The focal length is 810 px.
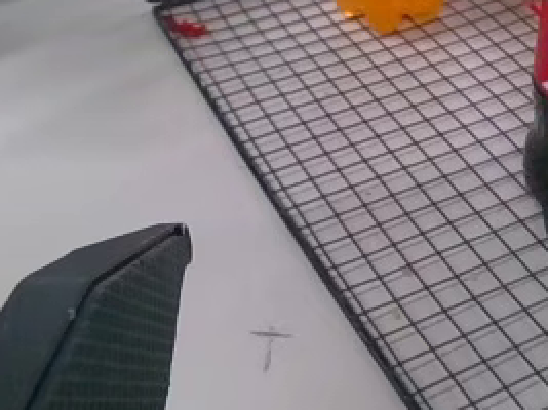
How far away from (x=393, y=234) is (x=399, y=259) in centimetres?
1.3

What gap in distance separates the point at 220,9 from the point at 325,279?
218 mm

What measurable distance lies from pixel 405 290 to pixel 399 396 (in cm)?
4.6

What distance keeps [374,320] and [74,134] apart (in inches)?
6.96

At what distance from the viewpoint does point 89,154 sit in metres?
0.374

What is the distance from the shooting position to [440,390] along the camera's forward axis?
0.851ft

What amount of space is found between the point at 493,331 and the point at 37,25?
31.2 centimetres

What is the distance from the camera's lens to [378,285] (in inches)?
11.67

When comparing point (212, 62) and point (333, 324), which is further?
point (212, 62)

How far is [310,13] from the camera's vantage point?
449 mm

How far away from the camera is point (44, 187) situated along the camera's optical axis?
0.360 meters

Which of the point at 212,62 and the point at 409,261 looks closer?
the point at 409,261

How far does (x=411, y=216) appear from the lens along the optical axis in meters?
0.321

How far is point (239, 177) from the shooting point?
0.351 m

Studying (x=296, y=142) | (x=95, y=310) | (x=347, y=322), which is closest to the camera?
(x=95, y=310)

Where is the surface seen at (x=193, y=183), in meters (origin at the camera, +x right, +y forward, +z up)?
(-0.033, 0.350, 0.009)

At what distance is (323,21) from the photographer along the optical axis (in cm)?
44.3

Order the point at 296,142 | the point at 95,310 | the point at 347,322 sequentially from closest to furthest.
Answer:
the point at 95,310
the point at 347,322
the point at 296,142

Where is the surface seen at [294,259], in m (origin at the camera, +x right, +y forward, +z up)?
(0.008, 0.311, -0.020)

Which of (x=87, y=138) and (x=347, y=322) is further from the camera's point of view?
(x=87, y=138)

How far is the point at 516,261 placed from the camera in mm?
298

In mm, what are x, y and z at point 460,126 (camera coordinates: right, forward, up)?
(85, 363, 36)

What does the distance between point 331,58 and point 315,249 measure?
13.7 cm
